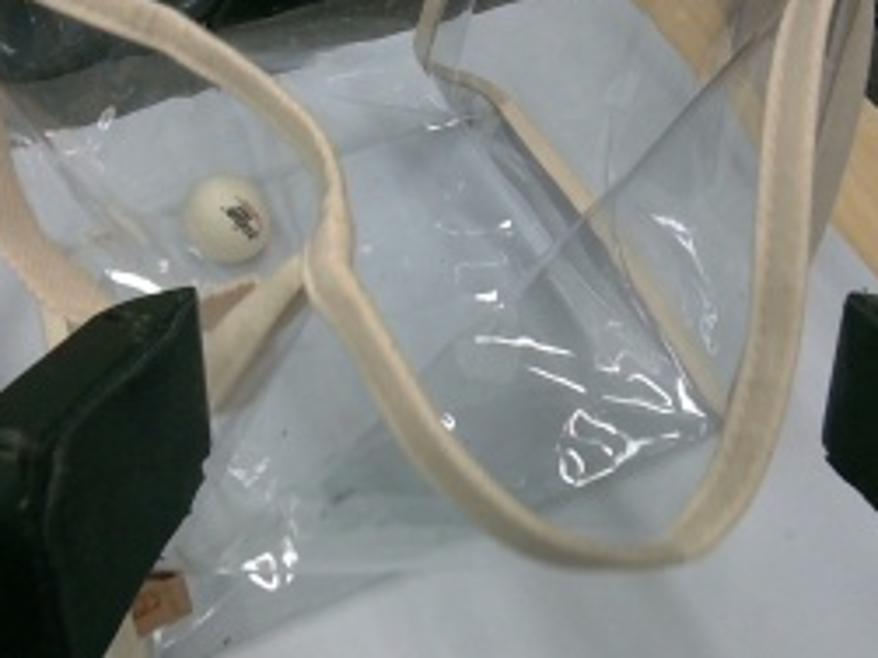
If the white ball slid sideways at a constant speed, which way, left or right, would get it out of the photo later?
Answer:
Right
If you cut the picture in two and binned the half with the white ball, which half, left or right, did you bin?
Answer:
Left
